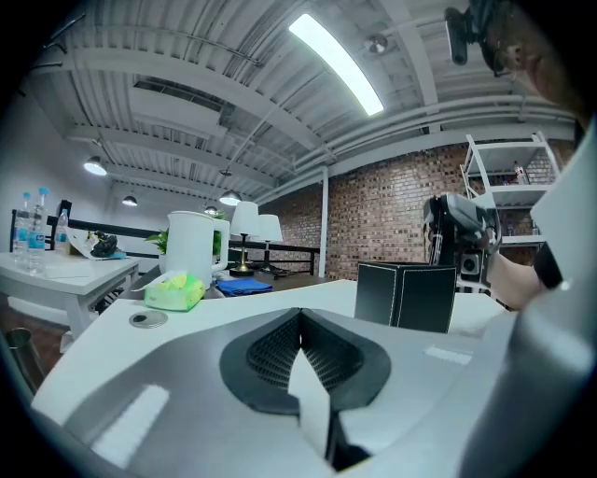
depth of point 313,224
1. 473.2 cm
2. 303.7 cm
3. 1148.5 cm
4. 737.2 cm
2
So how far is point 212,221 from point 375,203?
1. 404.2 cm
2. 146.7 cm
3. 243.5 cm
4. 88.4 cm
3
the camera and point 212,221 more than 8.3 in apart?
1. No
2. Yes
2
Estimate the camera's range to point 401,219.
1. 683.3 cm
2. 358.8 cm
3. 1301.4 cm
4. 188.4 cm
4
